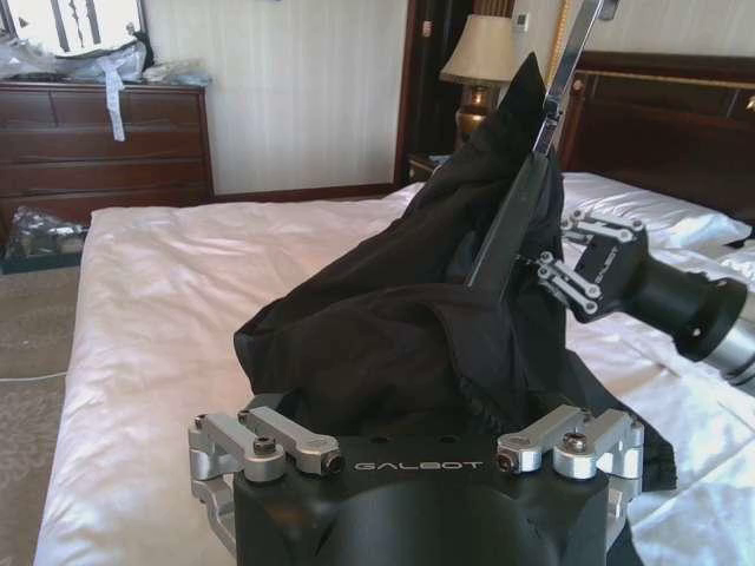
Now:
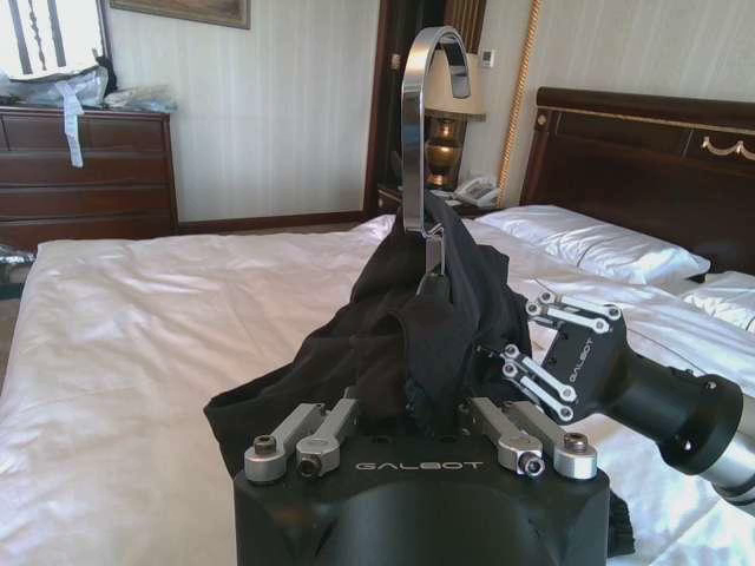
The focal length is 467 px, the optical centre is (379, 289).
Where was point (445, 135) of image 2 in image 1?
[477, 103]
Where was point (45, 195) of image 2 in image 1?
[90, 168]
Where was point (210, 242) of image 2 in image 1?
[249, 209]
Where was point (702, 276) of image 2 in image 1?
[741, 242]
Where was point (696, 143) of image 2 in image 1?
[742, 104]
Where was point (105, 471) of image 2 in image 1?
[172, 404]
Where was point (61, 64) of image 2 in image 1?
[97, 40]
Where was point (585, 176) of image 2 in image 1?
[622, 142]
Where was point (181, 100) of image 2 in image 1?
[215, 73]
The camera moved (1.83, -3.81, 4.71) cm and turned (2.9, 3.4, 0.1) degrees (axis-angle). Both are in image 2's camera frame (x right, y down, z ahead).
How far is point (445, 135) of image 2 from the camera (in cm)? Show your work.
Match in image 1: (477, 103)
Lens distortion: small
With the camera's turn undone = (477, 103) rotated by (-2.9, -3.4, -0.1) degrees = (447, 132)
Parallax in y = 132 - 135 = -3 px, too small to triangulate
Depth by eye: about 263.8 cm
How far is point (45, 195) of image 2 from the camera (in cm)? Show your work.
Match in image 1: (90, 168)
Lens distortion: small
With the camera's turn undone = (90, 168) rotated by (-2.9, -3.4, -0.1) degrees = (54, 189)
Parallax in x = 54 - 45 = 9 px, too small to triangulate
Depth by eye: about 249.3 cm
